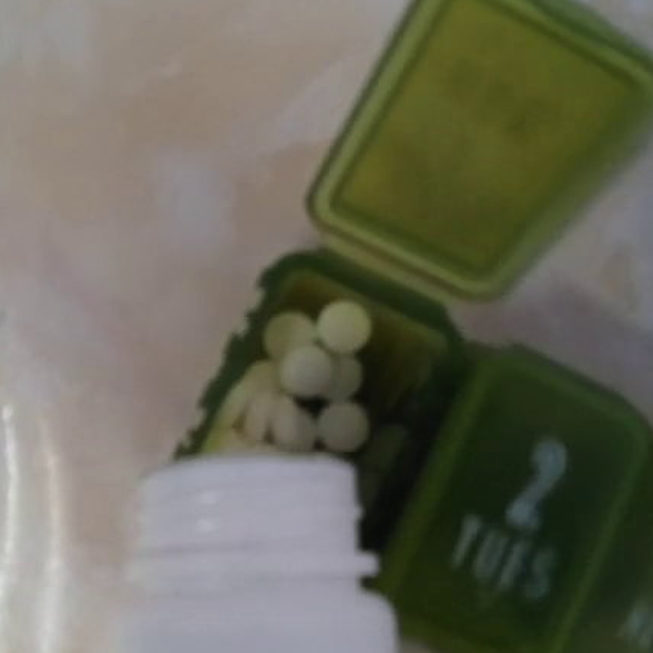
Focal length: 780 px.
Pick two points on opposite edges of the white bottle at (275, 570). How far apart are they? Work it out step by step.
Actual size ≈ 2.8 cm
Edges: (127, 570), (374, 570)
Size in the image = 374 - 127 = 247 px
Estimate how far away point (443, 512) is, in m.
0.095
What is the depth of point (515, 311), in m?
0.126
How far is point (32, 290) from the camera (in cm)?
12.3
